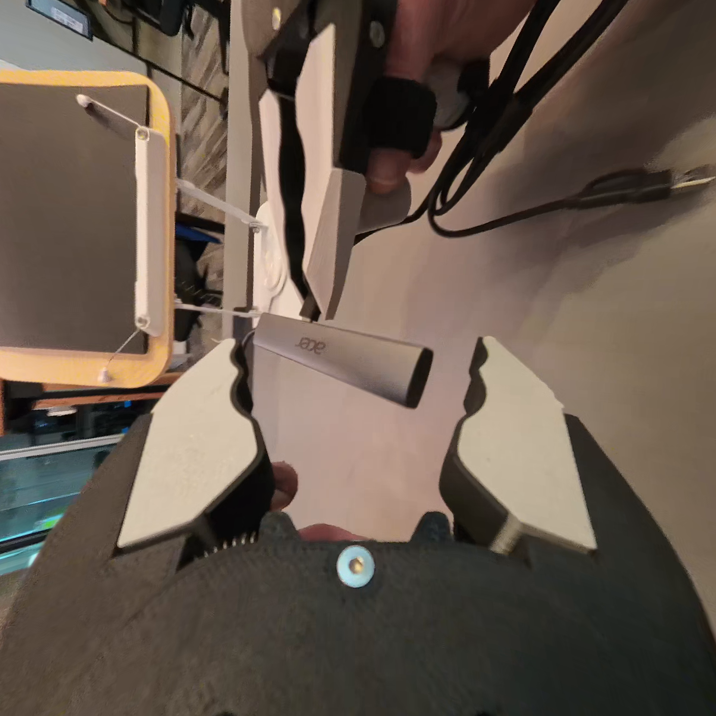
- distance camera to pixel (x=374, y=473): 31.2 cm.
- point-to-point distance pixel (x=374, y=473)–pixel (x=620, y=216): 27.7 cm.
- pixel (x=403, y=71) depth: 10.8 cm.
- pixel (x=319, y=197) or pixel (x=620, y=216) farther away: Pixel (x=620, y=216).
